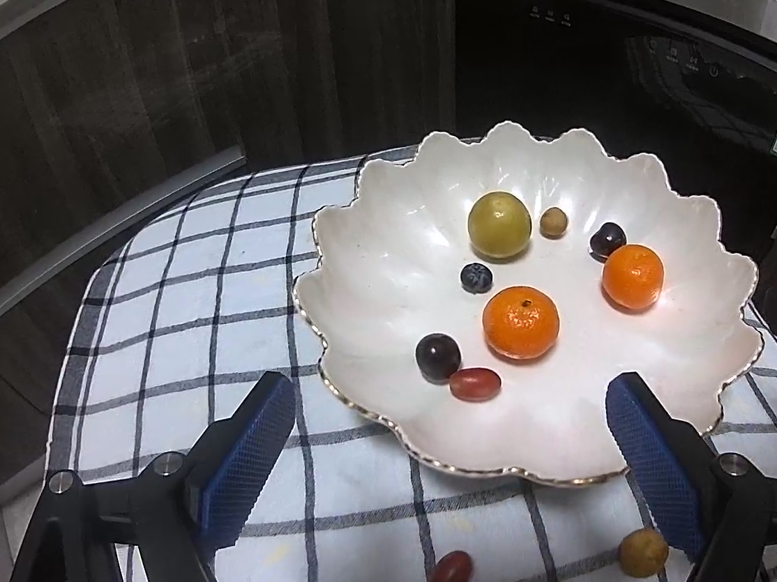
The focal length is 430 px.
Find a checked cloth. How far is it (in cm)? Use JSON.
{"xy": [185, 316], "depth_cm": 29.4}
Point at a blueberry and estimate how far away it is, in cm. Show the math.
Pixel: (438, 353)
Edge pixels: (422, 339), (453, 373)
Size in pixels = √((453 - 422)² + (373 - 339)²) = 46 px
Physical size ≈ 2.7 cm
Depth = focal length × physical size / size in pixels = 430 × 2.7 / 46 = 25.2 cm
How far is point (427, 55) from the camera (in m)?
0.74
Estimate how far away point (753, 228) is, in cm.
45.5
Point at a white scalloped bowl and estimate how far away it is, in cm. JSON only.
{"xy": [383, 284], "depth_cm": 30.0}
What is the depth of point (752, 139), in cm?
40.2
